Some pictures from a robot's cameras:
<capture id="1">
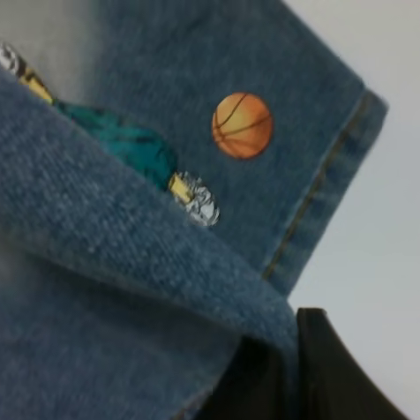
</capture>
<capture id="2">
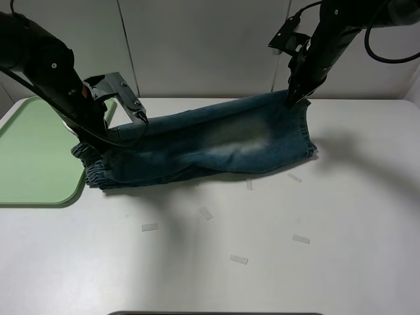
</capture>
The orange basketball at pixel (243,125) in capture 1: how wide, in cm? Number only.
2.8
